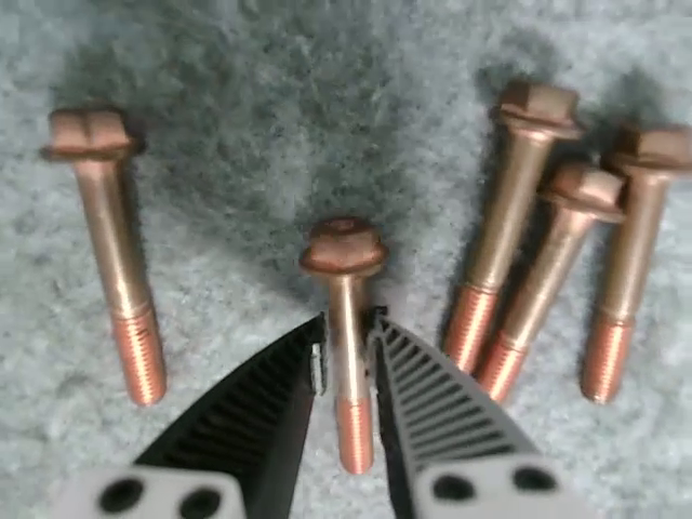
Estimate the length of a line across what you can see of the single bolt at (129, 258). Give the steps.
Real size: about 7.1 cm
Edges: (75, 109), (161, 347)
Size in pixels = sqrt((161 - 75)^2 + (347 - 109)^2) = 253 px
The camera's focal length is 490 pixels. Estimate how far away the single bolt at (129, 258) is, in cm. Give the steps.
Distance = focal length * real size / size in pixels = 490 * 7.1 / 253 = 13.8 cm
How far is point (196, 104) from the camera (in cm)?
13.0
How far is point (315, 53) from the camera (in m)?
0.13
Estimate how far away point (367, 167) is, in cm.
13.8
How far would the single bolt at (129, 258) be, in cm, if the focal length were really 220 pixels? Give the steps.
Distance = focal length * real size / size in pixels = 220 * 7.1 / 253 = 6.2 cm
